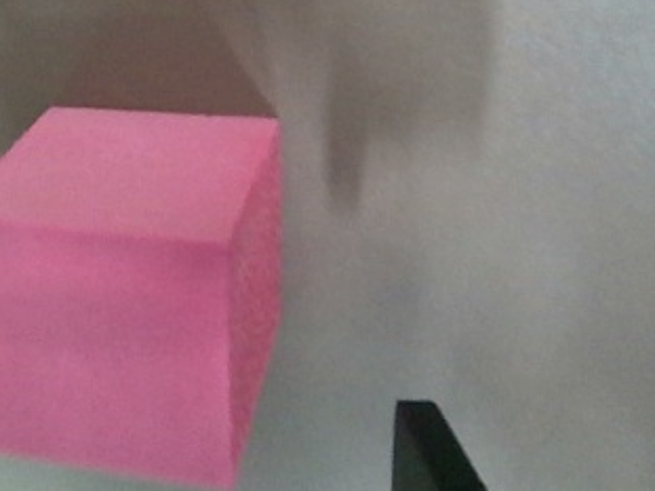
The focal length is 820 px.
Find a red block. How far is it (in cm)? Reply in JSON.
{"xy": [108, 256], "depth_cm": 14.3}
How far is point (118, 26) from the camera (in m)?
0.193
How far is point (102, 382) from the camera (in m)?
0.153
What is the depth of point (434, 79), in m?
0.181
